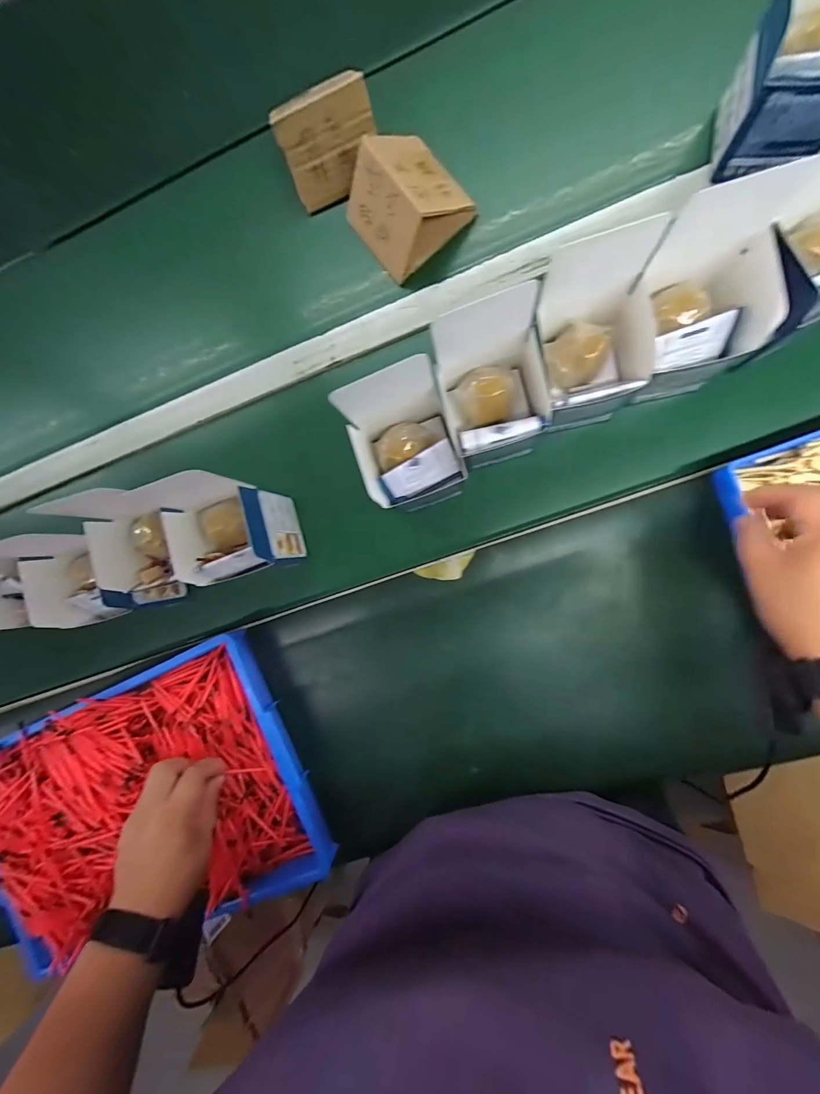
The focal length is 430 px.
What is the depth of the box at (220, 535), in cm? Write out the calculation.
Edge pixels: (165, 538), (294, 503)
True span ≈ 14.3 cm
Span in the image = √((294 - 165)² + (538 - 503)²) = 134 px
Distance from the camera = focal length · true span / span in the image = 430 · 14.3 / 134 = 45.9 cm
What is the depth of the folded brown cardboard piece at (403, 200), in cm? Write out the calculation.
Edge pixels: (361, 138), (448, 242)
True span ≈ 14.5 cm
Span in the image = √((448 - 361)² + (242 - 138)²) = 136 px
Distance from the camera = focal length · true span / span in the image = 430 · 14.5 / 136 = 45.8 cm
